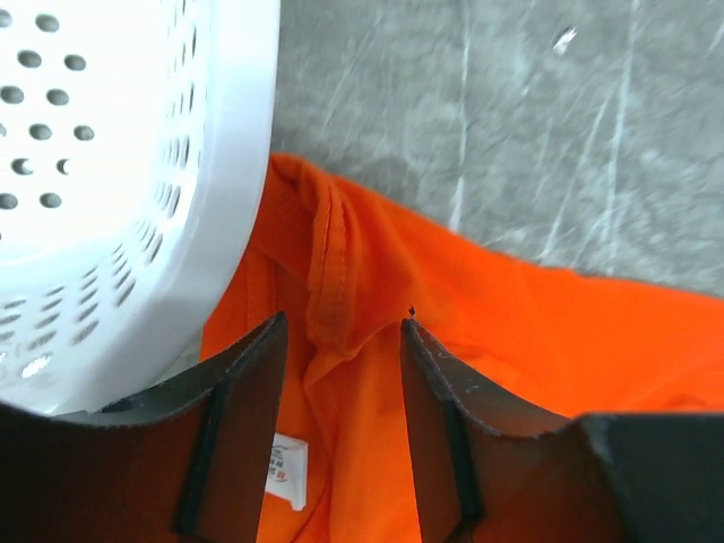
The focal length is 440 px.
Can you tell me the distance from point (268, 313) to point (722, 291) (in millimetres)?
301

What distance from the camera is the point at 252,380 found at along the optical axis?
0.342ft

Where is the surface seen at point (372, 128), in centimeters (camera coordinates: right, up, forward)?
(0.5, 6.1, 18.4)

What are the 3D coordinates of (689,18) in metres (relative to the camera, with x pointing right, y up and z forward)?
(0.179, 0.139, 0.238)

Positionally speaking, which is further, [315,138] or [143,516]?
[315,138]

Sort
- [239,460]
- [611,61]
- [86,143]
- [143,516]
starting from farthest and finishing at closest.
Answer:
[611,61] → [86,143] → [239,460] → [143,516]

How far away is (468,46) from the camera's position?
0.194 metres

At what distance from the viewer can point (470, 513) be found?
0.064 metres

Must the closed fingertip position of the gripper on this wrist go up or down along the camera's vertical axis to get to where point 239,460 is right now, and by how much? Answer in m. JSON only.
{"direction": "down", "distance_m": 0.023}

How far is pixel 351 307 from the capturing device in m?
0.160

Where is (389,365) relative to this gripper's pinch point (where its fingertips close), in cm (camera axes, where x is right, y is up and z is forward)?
(1.8, -2.1, 4.0)

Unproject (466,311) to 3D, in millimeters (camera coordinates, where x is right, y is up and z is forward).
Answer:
(47, -17, 198)

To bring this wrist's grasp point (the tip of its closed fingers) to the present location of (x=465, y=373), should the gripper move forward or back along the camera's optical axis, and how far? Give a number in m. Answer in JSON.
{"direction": "back", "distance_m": 0.053}

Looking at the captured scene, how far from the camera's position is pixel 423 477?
0.096 meters

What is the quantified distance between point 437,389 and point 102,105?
133 mm

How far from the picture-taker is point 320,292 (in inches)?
6.27

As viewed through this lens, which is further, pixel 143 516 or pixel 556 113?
pixel 556 113

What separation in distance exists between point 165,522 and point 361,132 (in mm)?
154

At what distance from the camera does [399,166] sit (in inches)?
7.55

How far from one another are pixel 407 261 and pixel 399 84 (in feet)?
0.251

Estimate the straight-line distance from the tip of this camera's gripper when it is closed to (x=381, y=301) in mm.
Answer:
22

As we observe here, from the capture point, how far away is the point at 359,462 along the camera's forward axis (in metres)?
0.192

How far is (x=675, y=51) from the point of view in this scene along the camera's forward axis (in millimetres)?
239

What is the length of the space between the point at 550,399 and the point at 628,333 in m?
0.066

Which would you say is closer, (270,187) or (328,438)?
(270,187)

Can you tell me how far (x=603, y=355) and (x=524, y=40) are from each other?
0.557 feet

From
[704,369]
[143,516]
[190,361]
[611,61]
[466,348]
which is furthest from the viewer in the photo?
[704,369]
